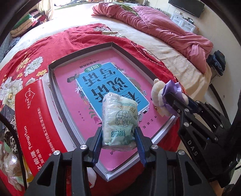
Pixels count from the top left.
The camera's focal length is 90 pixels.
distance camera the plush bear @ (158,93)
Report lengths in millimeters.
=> 173 millimetres from the camera.
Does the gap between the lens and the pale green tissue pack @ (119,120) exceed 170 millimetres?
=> no
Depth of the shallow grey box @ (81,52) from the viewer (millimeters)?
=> Its depth is about 229 millimetres.
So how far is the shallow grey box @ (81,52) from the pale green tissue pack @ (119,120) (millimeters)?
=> About 245 millimetres, straight-line.
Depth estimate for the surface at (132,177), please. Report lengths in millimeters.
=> That's 144 millimetres.
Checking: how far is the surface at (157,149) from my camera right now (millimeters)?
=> Roughly 72 millimetres.
